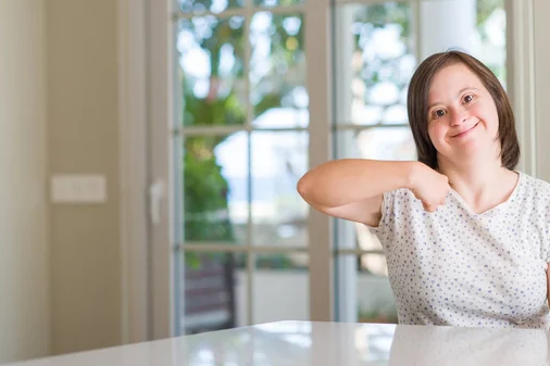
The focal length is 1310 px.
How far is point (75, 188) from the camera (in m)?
4.16
